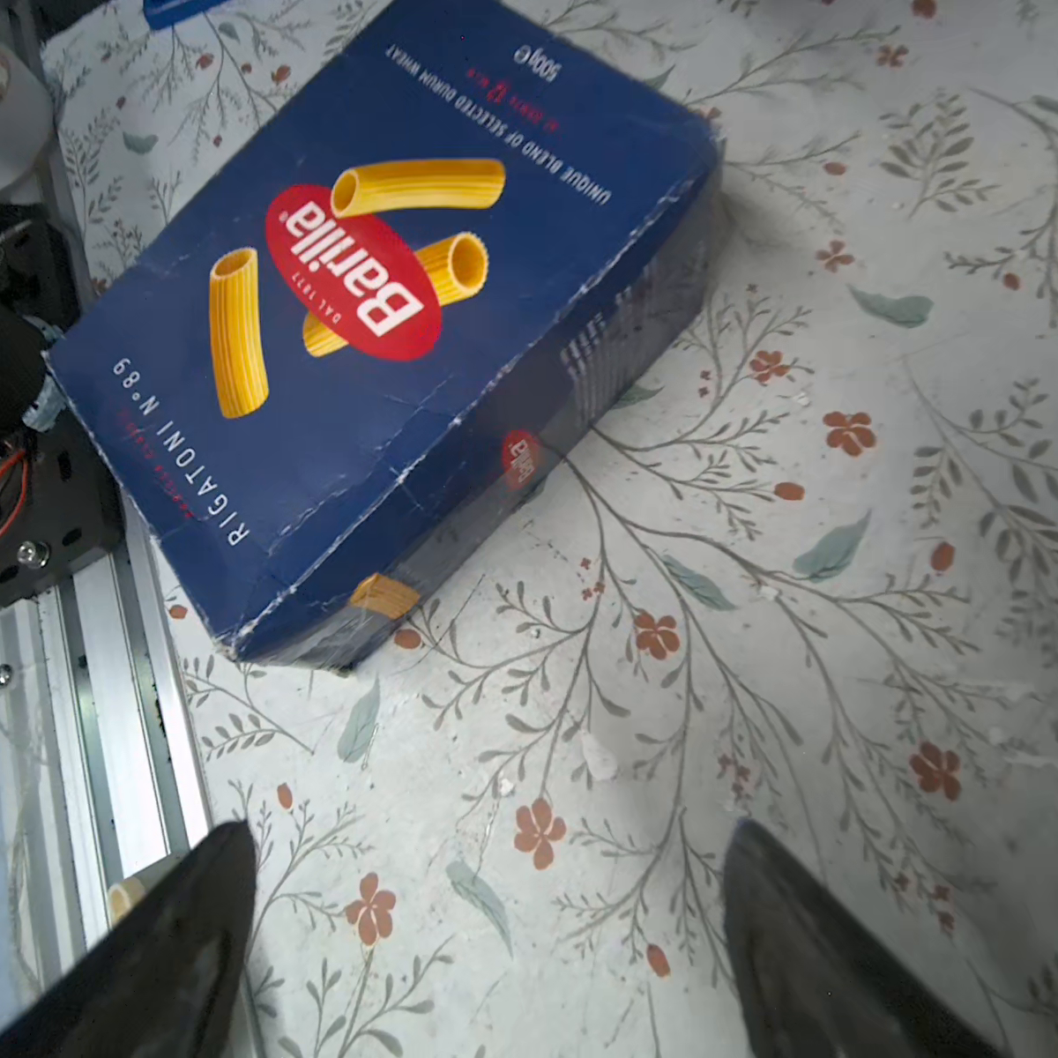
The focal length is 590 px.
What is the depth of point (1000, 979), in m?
0.162
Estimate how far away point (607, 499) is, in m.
0.223
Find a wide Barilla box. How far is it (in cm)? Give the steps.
Location: (415, 288)
Edges: (162, 549), (625, 77)
Apparent size = sqrt((625 - 162)**2 + (549 - 77)**2) = 661 px
True size ~ 19.3 cm
Depth = focal length * true size / apparent size = 590 * 19.3 / 661 = 17.2 cm
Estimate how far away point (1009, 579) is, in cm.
18.6
